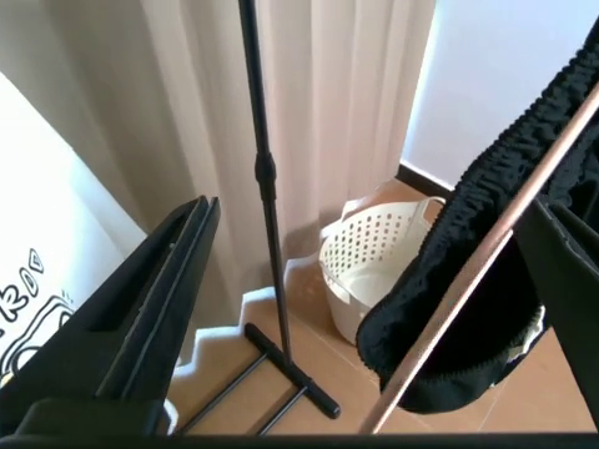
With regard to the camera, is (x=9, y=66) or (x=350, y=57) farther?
(x=350, y=57)

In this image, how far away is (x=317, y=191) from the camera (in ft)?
4.368

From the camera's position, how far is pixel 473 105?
1.274m

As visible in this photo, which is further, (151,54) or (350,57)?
(350,57)

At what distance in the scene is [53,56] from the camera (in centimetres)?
63.0

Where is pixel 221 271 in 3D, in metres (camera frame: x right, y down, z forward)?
(-0.216, 0.133, 1.185)

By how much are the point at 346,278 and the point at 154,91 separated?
33.89 inches

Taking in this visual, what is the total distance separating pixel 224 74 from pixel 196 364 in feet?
2.901

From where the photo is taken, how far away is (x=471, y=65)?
1.215 metres

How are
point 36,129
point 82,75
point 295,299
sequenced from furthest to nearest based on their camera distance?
point 295,299
point 82,75
point 36,129

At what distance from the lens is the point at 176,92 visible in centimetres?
80.7

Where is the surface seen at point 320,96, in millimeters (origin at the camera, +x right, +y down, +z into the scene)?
(60, -342, 1075)

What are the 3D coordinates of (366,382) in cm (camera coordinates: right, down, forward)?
(20.8, 47.9, 121.2)

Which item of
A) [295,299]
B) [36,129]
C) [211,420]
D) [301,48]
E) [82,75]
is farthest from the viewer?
[295,299]

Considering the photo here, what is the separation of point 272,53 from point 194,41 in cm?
18.6

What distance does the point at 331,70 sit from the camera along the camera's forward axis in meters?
1.042

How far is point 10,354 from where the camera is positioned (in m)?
0.482

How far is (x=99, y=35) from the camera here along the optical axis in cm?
64.9

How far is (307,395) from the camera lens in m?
1.190

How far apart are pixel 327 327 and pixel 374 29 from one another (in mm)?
923

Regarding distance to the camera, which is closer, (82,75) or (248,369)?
(82,75)

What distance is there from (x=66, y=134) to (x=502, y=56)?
112.5 cm

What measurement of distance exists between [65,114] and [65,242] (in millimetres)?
237
